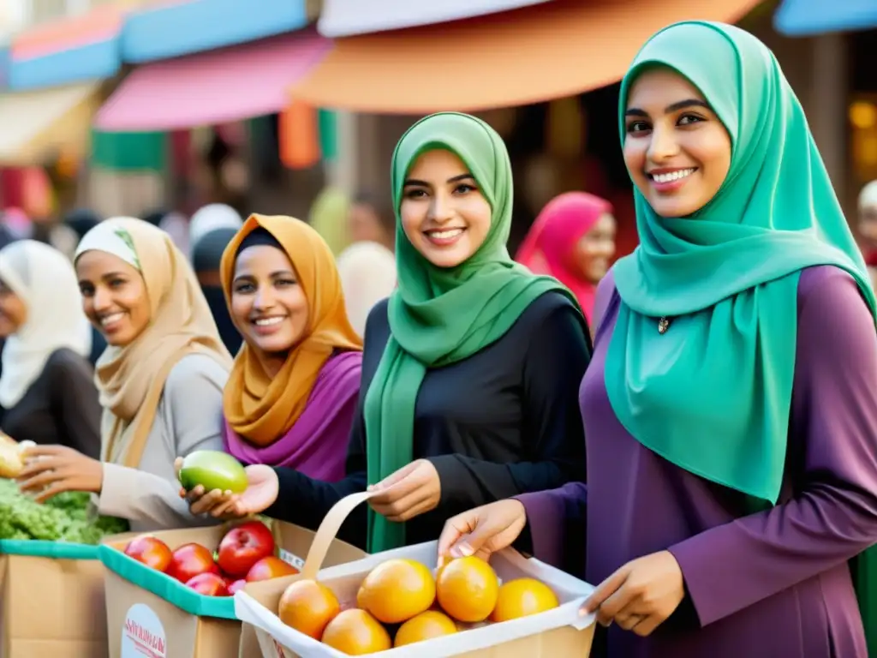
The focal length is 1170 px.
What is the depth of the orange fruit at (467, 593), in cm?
196.6
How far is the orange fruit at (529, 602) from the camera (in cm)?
198.4
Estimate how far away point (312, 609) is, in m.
1.966
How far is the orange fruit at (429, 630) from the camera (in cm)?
190.9
